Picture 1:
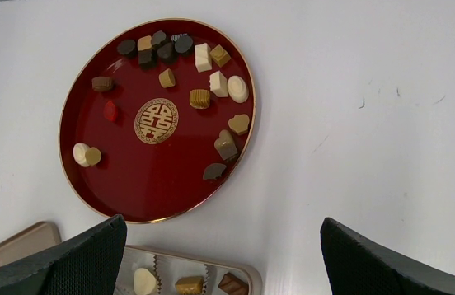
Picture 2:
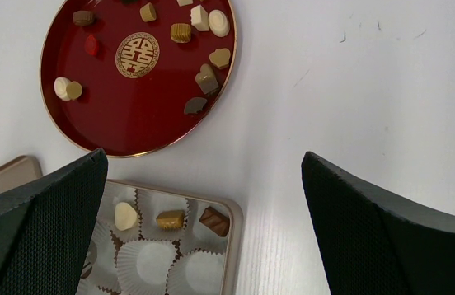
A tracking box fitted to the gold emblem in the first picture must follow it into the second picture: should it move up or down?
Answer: Up
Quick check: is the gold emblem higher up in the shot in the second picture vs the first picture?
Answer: Yes
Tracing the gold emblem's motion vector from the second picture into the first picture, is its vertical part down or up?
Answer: Down
